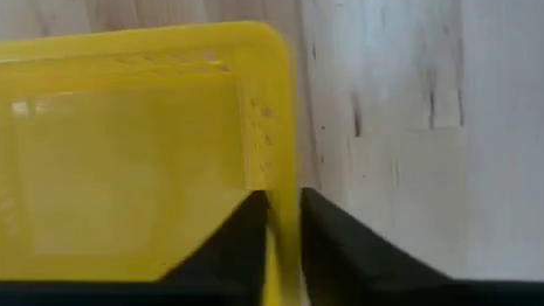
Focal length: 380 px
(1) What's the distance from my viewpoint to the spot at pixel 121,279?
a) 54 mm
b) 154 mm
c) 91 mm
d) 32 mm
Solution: b
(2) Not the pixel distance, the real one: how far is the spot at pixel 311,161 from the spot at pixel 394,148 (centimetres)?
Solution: 3.0 cm
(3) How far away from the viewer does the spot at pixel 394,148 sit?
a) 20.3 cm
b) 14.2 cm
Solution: b
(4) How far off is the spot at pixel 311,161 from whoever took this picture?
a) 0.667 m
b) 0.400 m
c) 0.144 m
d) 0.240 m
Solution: c
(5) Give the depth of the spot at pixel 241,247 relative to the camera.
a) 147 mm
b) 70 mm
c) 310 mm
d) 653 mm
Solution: b
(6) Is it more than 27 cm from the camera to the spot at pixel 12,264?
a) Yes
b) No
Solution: b
